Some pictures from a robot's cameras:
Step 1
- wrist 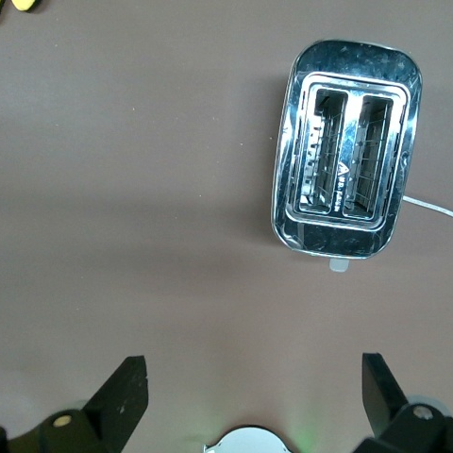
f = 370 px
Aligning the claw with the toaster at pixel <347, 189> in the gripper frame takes 9.5 centimetres to the right and 7.4 centimetres up.
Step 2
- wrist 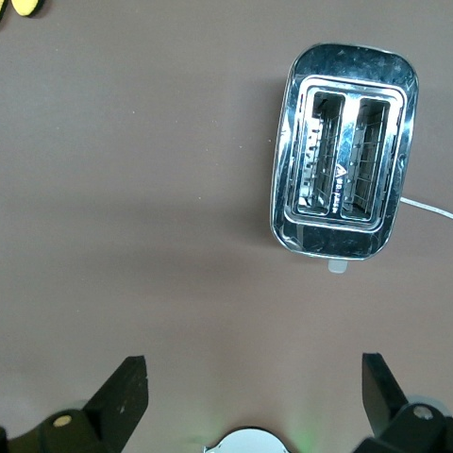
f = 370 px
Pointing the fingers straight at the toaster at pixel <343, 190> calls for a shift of 9.1 centimetres to the right and 7.3 centimetres up.
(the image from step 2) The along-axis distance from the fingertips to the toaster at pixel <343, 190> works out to 27.9 centimetres.
